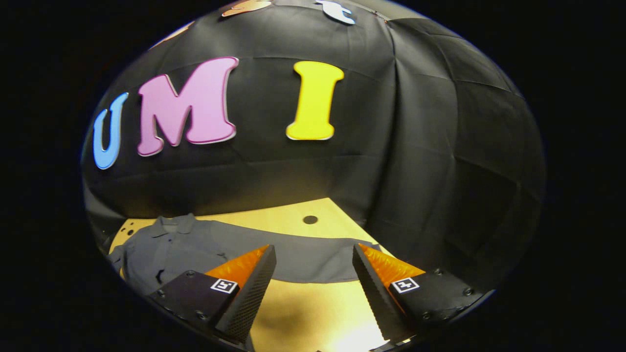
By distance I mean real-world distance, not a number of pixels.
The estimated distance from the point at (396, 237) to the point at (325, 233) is 42.5 centimeters.
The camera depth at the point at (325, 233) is 39.9 centimeters.
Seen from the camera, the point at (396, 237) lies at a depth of 60.4 centimeters.
